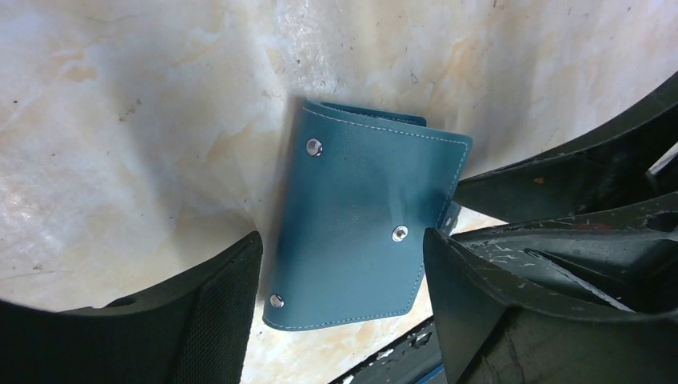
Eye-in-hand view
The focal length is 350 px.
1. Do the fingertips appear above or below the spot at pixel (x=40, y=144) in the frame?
Below
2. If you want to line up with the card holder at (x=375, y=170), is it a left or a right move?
Right
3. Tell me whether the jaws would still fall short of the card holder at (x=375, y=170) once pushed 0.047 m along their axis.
No
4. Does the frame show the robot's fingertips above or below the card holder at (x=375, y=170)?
Below
